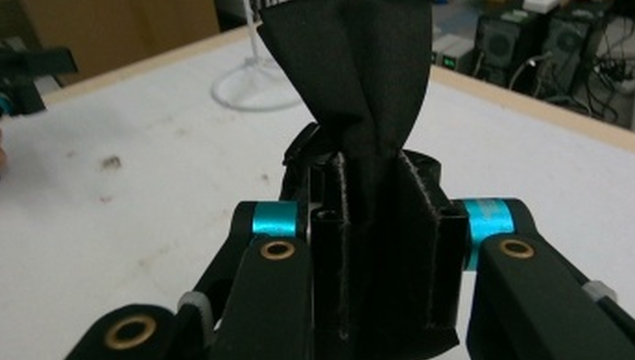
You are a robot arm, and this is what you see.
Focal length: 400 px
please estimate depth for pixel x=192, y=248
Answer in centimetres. 30.1
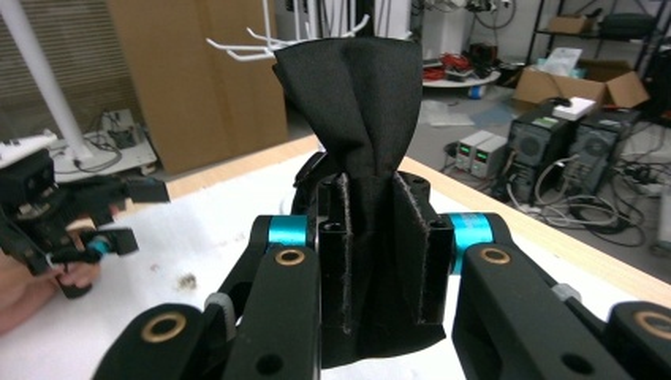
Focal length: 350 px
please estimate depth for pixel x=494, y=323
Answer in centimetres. 5.7
